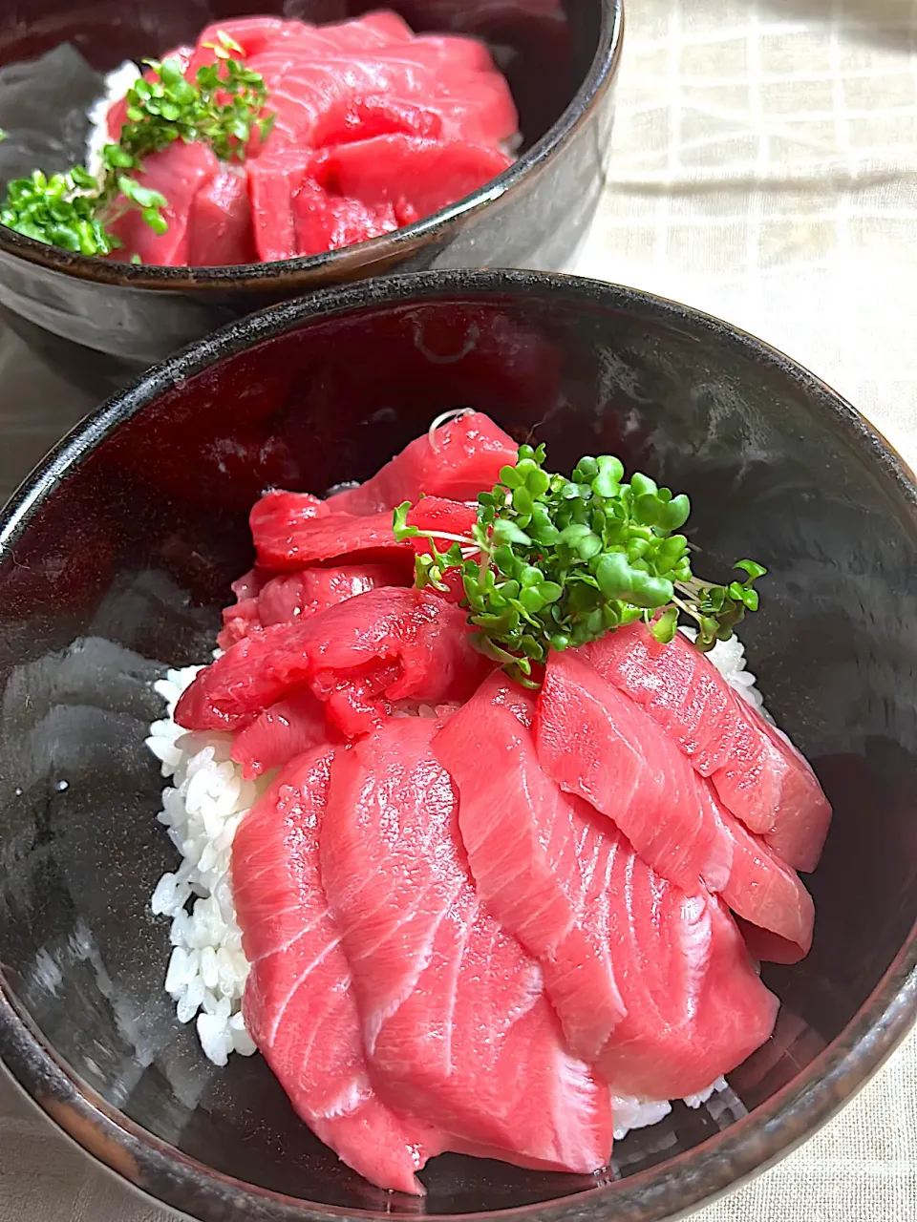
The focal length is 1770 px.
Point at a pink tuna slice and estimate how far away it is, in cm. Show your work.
Location: (446, 968)
Edges: (348, 751), (538, 1166)
Apparent size = √((538 - 348)² + (1166 - 751)²) = 456 px
True size ≈ 7.0 cm
Depth = focal length × true size / apparent size = 1770 × 7.0 / 456 = 27.2 cm
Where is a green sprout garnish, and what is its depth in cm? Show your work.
Location: (577, 562)
Edges: (397, 537), (764, 573)
Apparent size = √((764 - 397)² + (573 - 537)²) = 369 px
True size ≈ 5.9 cm
Depth = focal length × true size / apparent size = 1770 × 5.9 / 369 = 28.3 cm
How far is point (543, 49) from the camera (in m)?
0.396
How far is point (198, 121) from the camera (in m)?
0.372
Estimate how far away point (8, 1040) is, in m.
0.257
